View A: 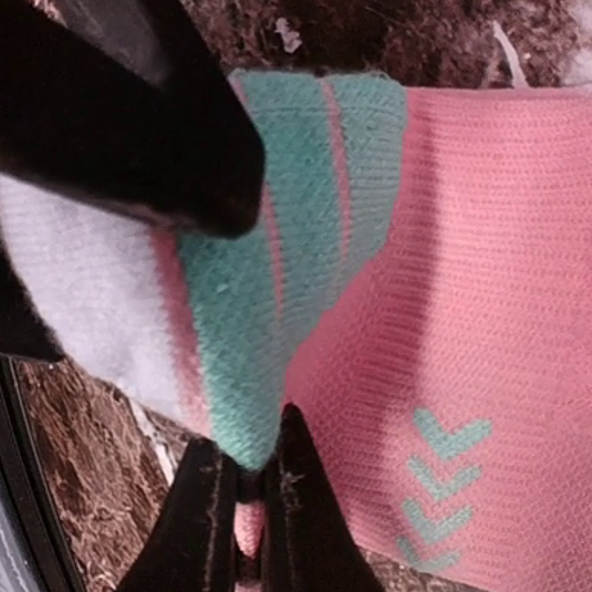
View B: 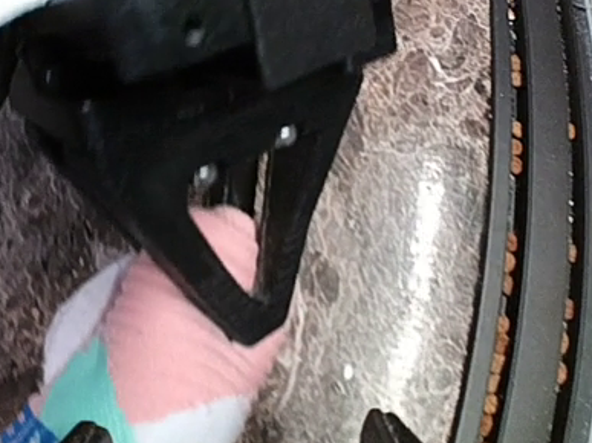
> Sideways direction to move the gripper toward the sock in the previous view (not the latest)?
right
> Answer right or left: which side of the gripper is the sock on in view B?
left
